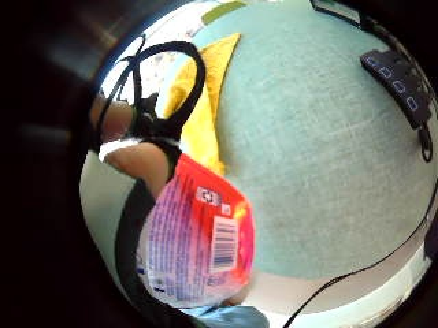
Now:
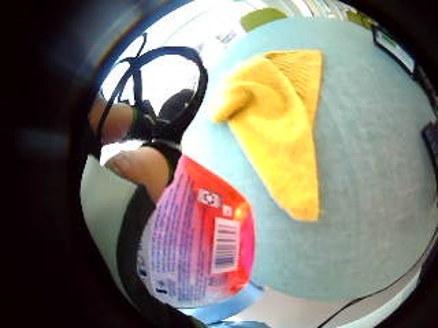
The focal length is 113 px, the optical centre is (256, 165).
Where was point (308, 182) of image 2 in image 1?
[209, 144]
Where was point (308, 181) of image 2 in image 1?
[209, 143]
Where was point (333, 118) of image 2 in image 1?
[235, 86]
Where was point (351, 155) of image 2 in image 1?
[249, 111]
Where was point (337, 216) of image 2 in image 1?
[246, 173]
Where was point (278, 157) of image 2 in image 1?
[194, 132]
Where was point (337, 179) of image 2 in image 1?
[238, 137]
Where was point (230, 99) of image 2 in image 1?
[169, 97]
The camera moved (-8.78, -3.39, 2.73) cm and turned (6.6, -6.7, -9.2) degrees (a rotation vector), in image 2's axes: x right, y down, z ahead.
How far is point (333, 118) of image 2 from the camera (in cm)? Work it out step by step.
In image 1: (235, 86)
Lens distortion: too large to triangulate
Depth ≈ 10.5 cm
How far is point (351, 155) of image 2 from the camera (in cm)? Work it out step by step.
In image 1: (249, 111)
Lens distortion: too large to triangulate
Depth ≈ 9.2 cm
